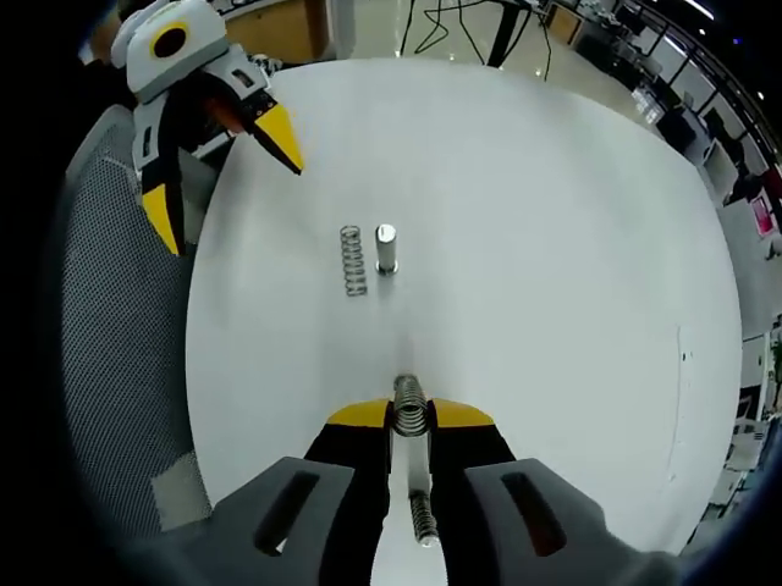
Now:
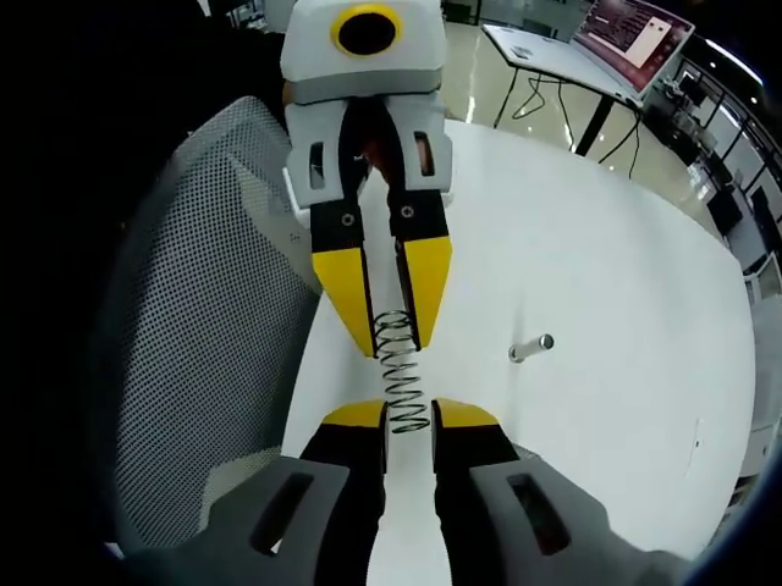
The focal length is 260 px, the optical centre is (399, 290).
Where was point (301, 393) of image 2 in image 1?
[188, 358]
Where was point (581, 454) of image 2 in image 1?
[513, 386]
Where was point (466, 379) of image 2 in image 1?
[327, 307]
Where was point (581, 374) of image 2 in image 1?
[486, 281]
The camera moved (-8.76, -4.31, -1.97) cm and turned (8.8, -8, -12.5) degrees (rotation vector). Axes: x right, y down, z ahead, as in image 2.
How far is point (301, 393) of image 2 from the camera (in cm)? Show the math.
Same point in image 1: (188, 358)
Lens distortion: too large to triangulate
Depth ~ 20.5 cm
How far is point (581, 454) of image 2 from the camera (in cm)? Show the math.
Same point in image 1: (513, 386)
Lens distortion: too large to triangulate
Depth ~ 16.5 cm
